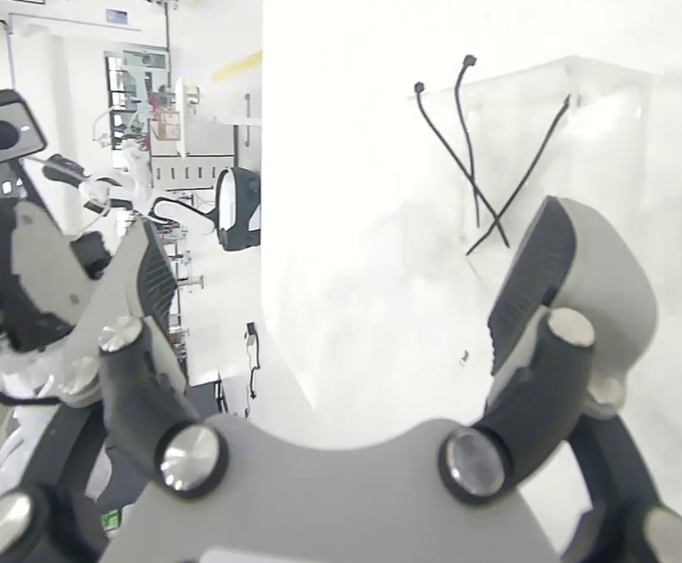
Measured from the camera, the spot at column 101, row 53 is 189.8 in away.
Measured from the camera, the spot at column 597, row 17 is 5.2 in away.
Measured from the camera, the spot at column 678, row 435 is 5.9 in away.
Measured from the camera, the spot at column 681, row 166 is 4.9 in away.
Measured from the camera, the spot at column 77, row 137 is 203.0 in away.
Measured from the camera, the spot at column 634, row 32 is 4.9 in away.
